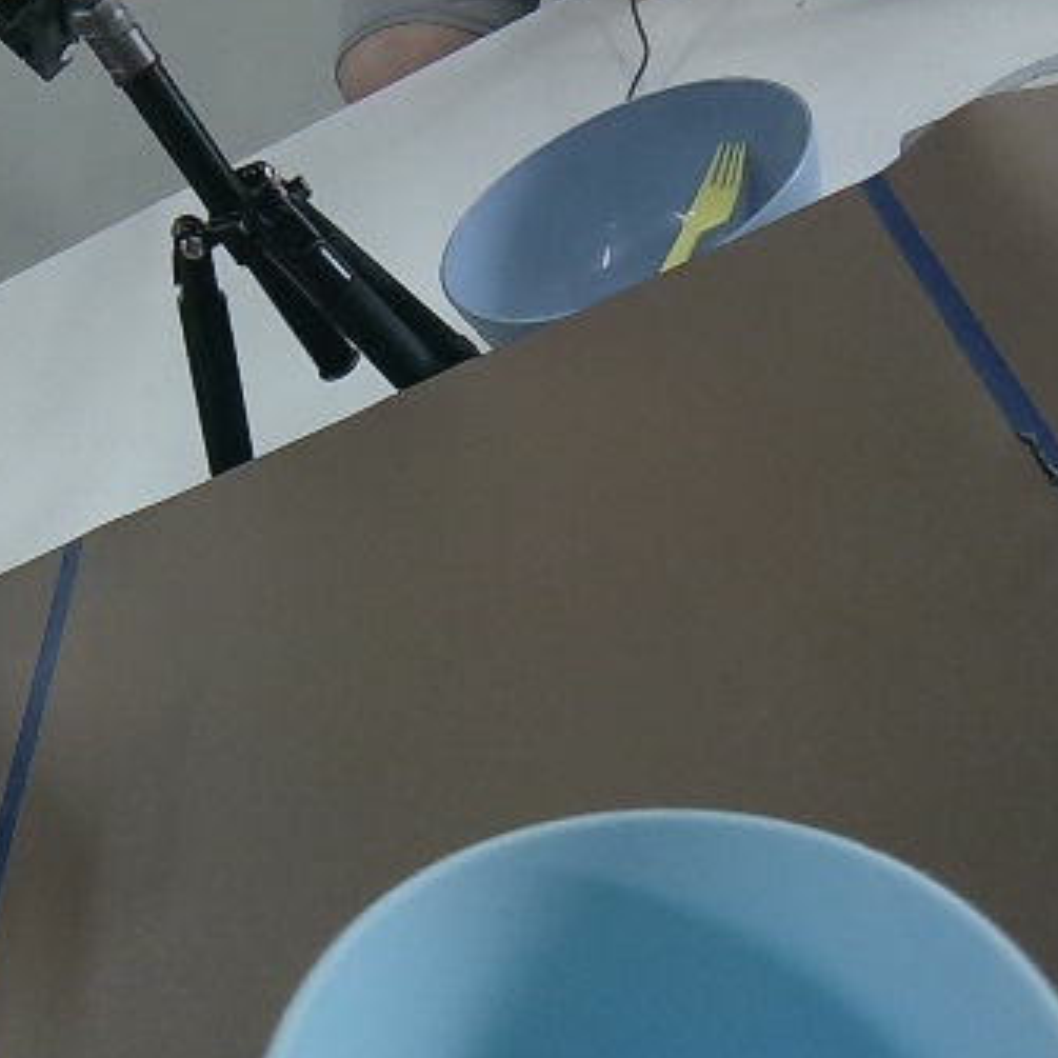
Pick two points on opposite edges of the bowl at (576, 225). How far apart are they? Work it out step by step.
Physical span ≈ 19.3 cm
Edges: (443, 281), (806, 110)
Span in pixels = √((806 - 443)² + (281 - 110)²) = 401 px
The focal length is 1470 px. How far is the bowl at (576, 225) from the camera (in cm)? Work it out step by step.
Distance = focal length · physical span / span in pixels = 1470 · 19.3 / 401 = 70.8 cm
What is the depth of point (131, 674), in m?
0.594
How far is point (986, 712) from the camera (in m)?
0.404
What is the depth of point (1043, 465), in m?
0.457
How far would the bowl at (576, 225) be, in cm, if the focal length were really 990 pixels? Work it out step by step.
Distance = focal length · physical span / span in pixels = 990 · 19.3 / 401 = 47.6 cm
